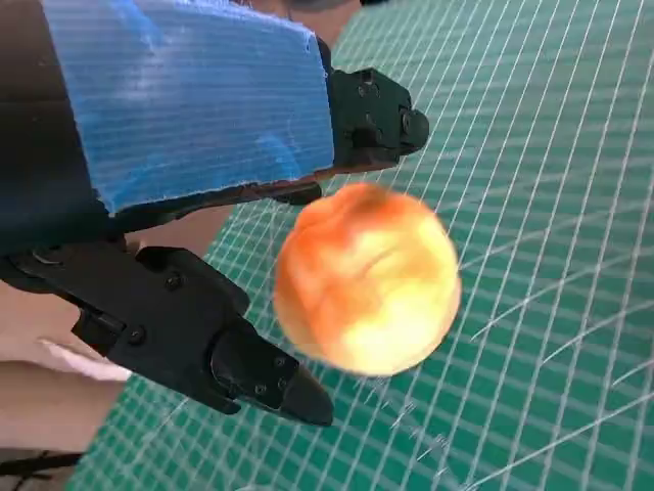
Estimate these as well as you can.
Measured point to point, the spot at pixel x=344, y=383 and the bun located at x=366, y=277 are 6 cm apart.
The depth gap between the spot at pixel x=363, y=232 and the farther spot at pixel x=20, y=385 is 40 cm.
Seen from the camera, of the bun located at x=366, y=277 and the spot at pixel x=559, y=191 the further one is the spot at pixel x=559, y=191.
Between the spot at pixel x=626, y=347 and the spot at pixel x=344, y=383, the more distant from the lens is the spot at pixel x=344, y=383.
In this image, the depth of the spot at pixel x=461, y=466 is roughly 13 cm.
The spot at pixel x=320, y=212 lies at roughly 16 cm from the camera.
